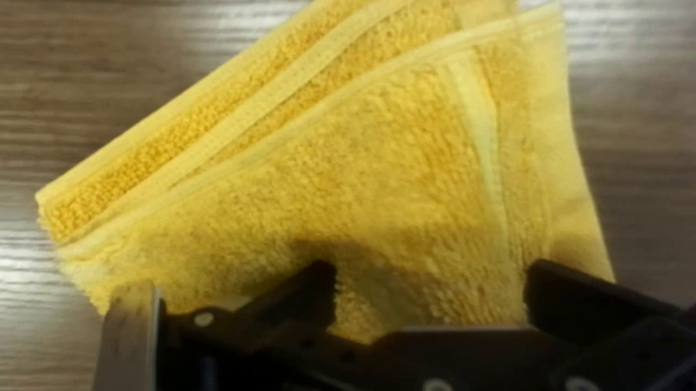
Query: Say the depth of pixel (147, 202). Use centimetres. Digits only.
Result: 13.4
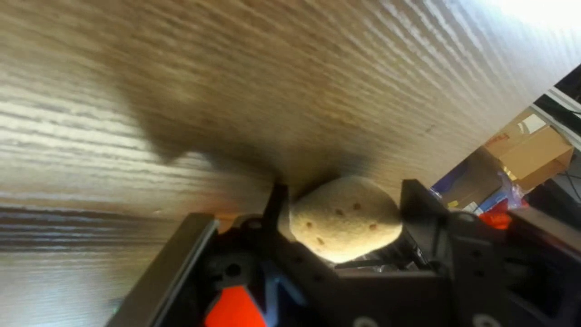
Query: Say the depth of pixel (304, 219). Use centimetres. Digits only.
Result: 15.2
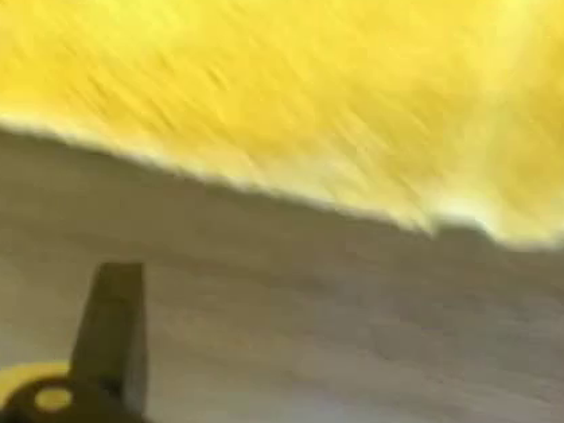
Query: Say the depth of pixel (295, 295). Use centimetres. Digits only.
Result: 26.8
